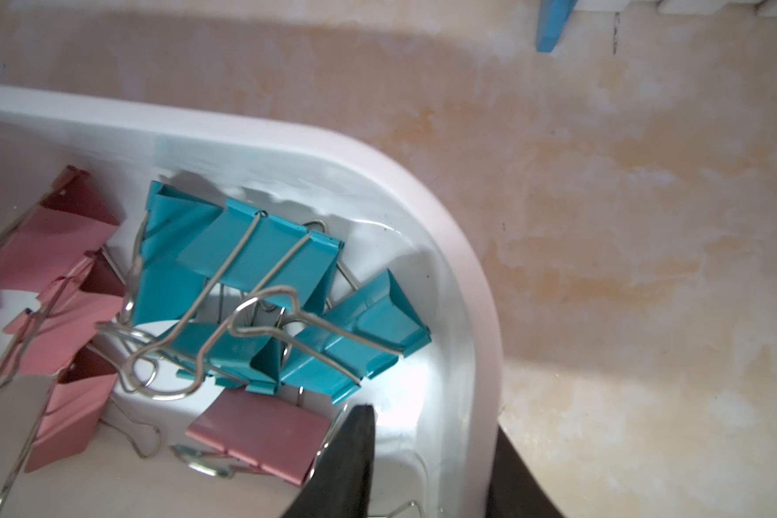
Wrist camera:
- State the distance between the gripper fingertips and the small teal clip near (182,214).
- approximately 13.0 cm
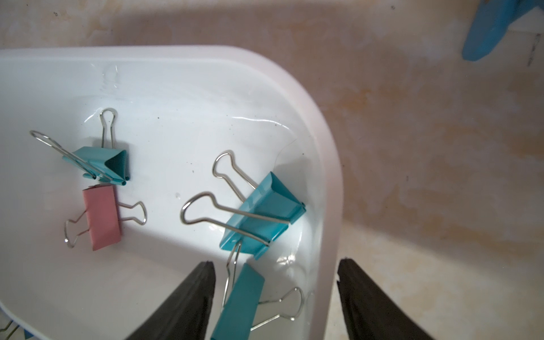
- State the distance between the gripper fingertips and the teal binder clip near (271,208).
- approximately 4.6 cm
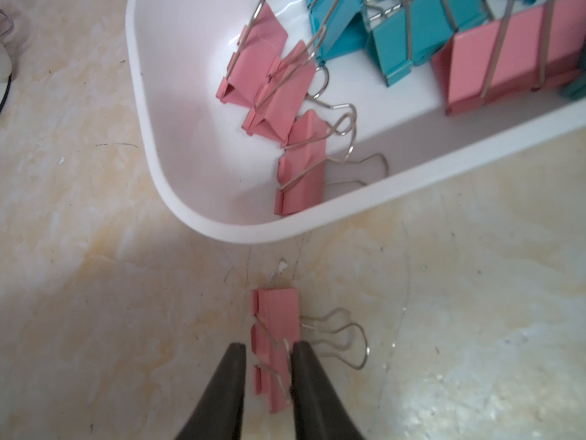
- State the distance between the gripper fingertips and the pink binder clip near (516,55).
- approximately 15.8 cm
